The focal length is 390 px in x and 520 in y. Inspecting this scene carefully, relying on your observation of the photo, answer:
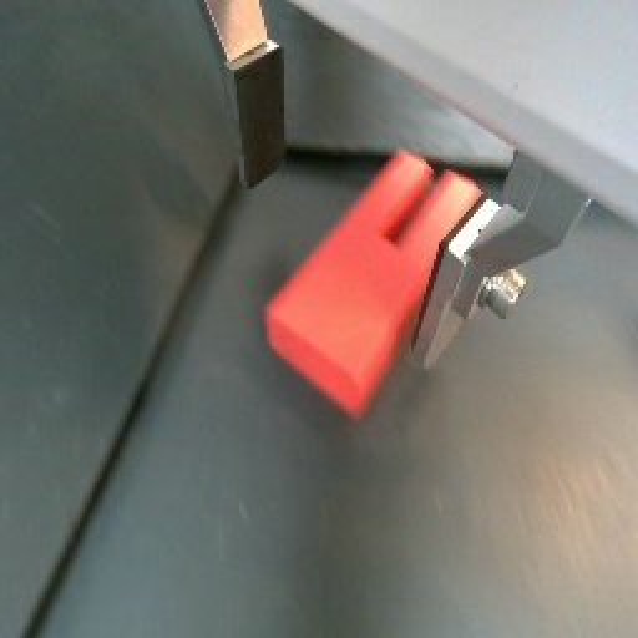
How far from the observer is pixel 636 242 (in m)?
0.178

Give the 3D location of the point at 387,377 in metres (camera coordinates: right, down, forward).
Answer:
(0.028, 0.015, 0.142)

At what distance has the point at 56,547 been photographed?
4.11 inches

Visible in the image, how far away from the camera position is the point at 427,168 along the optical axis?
0.605 ft

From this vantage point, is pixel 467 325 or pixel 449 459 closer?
pixel 449 459

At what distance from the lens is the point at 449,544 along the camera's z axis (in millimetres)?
112

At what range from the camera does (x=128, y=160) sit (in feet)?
0.491

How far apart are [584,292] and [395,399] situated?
3.69 inches

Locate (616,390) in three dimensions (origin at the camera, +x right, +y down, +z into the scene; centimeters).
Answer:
(10.9, 1.8, 13.7)

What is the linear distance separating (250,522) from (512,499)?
7.9 cm

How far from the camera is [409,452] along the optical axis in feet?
0.415

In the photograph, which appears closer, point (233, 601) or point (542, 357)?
point (233, 601)

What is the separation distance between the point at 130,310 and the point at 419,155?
0.147 m

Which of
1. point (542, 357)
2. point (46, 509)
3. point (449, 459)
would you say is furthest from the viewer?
point (542, 357)

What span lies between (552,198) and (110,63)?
160 mm

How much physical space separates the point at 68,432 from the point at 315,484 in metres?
0.074

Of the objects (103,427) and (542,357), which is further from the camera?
(542,357)

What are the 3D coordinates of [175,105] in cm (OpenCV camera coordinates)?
(-6.2, -7.3, 17.6)

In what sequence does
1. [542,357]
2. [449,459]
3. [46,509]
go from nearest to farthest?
1. [46,509]
2. [449,459]
3. [542,357]

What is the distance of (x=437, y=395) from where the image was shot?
13.8 cm

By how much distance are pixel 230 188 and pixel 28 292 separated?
0.358 feet

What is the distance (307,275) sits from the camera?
0.147m

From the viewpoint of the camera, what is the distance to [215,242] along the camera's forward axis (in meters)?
0.181
